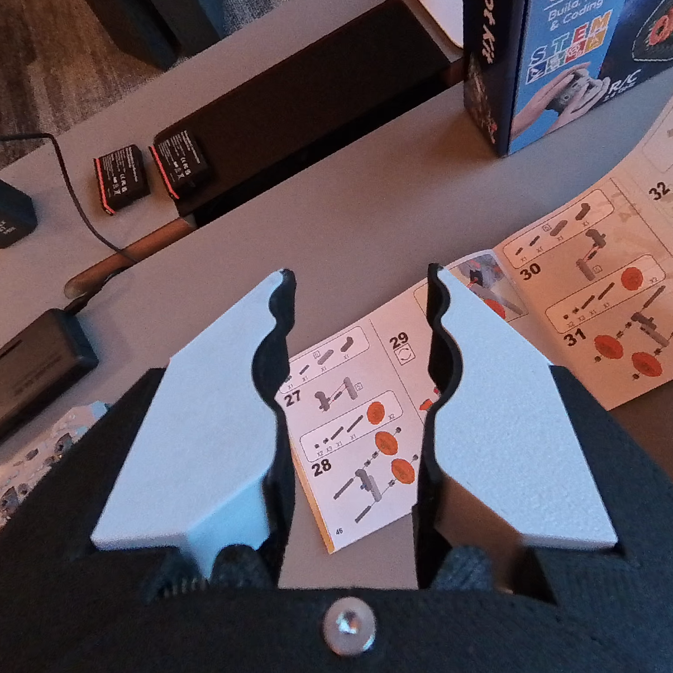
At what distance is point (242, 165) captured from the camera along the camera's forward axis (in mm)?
377

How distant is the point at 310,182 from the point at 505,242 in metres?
0.160

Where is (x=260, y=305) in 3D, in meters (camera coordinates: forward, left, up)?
(0.114, 0.018, 0.008)

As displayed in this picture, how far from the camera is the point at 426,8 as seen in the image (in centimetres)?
36.1

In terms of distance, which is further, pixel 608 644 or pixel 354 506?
pixel 354 506

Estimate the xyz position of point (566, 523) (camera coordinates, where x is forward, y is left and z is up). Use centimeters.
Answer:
(6.4, -3.3, -2.6)

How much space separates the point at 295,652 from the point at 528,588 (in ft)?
0.109

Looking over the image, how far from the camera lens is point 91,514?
0.229ft

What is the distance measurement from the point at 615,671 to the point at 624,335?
0.848 feet

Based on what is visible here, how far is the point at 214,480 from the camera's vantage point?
0.073 meters

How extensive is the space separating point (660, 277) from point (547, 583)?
26.5 centimetres

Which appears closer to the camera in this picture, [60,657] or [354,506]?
[60,657]

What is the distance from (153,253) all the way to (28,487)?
0.196 metres

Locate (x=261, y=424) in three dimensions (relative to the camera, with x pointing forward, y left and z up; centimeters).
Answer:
(8.2, 1.3, -1.5)

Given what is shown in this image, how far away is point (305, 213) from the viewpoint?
1.144 feet

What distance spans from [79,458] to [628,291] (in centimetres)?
28.9

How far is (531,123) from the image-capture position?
287mm

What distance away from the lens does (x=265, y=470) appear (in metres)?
0.074

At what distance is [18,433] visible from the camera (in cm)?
37.1

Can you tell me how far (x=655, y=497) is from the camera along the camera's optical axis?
0.066 m
